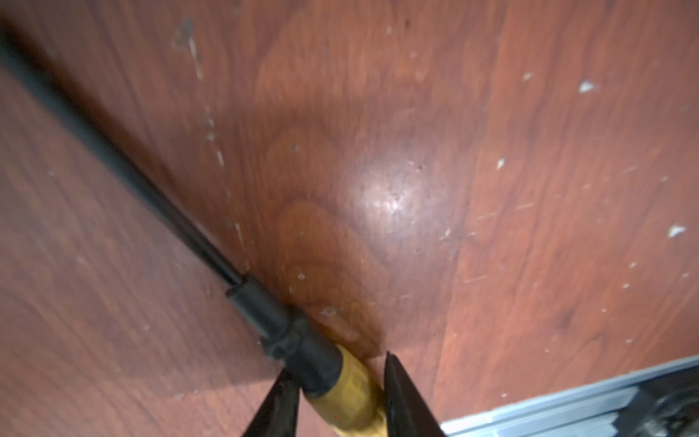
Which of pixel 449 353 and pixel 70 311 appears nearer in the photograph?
pixel 70 311

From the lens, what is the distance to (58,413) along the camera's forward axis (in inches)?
3.37

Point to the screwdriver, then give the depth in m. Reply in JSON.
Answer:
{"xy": [351, 390], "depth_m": 0.078}

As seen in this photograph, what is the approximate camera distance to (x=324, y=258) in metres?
0.08

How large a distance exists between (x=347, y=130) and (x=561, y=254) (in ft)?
0.32

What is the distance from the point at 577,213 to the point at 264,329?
113 mm

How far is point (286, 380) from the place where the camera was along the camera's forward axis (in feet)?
0.25

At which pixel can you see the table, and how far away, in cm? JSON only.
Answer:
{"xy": [530, 189], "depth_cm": 8.0}

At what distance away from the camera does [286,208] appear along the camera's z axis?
0.221 ft

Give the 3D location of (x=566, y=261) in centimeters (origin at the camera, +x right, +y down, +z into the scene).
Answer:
(8.9, 1.5, 9.9)

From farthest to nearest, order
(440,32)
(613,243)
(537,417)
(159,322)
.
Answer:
(537,417) > (613,243) > (159,322) > (440,32)

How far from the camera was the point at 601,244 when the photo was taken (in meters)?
0.10

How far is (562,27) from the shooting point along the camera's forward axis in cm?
6.1

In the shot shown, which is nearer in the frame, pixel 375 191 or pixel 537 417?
pixel 375 191

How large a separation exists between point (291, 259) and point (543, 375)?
0.521ft

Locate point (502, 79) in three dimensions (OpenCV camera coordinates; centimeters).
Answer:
(4.1, -3.5, 6.4)

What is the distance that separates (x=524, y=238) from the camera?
3.50 inches

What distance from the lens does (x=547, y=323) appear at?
0.379 feet

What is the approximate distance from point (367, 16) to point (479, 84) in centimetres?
3.3
